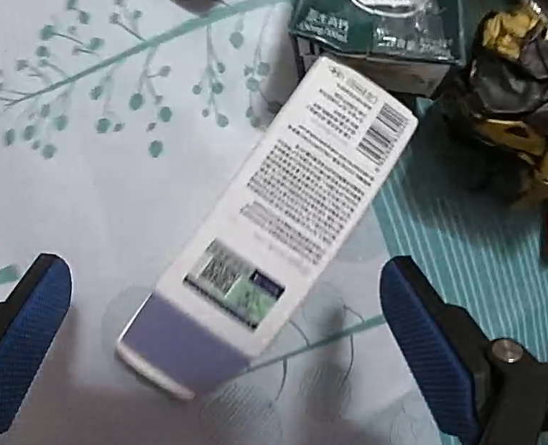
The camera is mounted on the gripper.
The white carton at (x=268, y=230) or the point at (x=8, y=130), farther from camera? If something is missing from the image, reply "NOT_FOUND".
point at (x=8, y=130)
Camera-to-point at (x=69, y=95) range? In millimeters, please. Number only.
140
Is the point at (x=497, y=386) nearer the camera than the point at (x=35, y=245) is? Reply YES or NO.
YES.
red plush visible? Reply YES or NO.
NO.
